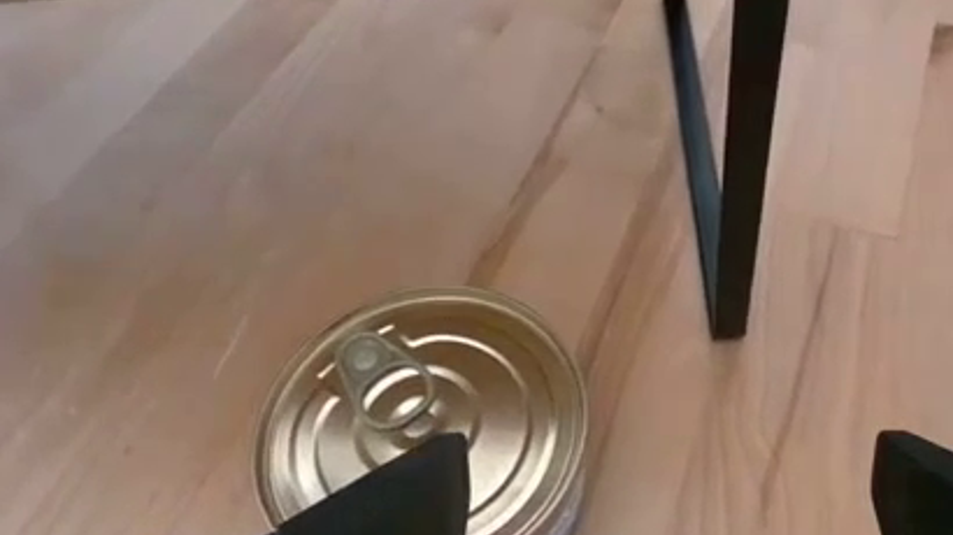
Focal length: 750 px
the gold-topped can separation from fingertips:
11 centimetres
